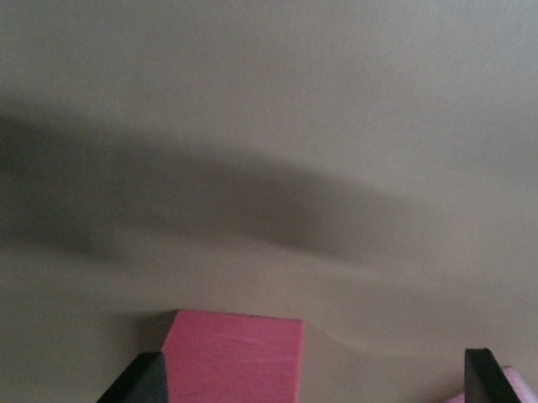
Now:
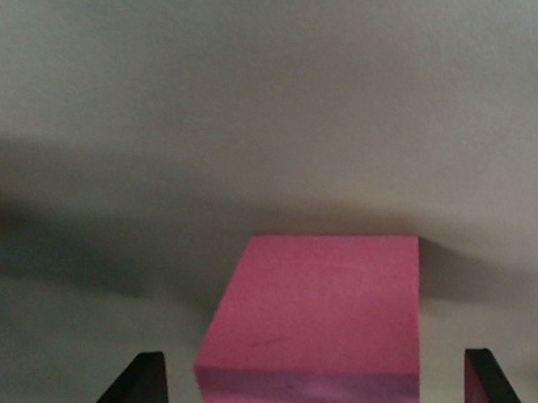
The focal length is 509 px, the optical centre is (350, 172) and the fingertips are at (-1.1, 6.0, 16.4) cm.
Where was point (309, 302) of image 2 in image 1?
[221, 365]
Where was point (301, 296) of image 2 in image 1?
[215, 360]
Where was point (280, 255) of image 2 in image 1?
[200, 328]
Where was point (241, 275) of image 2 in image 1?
[171, 341]
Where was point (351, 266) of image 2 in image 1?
[252, 340]
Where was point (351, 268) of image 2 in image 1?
[252, 342]
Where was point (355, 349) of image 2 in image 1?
out of view
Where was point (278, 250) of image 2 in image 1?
[198, 323]
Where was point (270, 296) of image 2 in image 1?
[192, 358]
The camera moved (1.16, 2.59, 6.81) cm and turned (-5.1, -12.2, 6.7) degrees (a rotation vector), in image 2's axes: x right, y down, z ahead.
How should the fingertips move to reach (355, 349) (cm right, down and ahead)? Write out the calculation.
Match in image 1: out of view, so can't triangulate
Depth ~ 12.9 cm
Right of the camera = (x - centre x) * depth / focal length = (355 - 350) * 12.9 / 509 = 0.1 cm
Down from the camera = (y - centre y) * depth / focal length = (349 - 172) * 12.9 / 509 = 4.5 cm
Offset = (right, down, depth) - fingertips = (0.1, 4.5, 12.9) - (-1.1, 6.0, 16.4) = (1.2, -1.5, -3.5) cm
Between the fingers? no
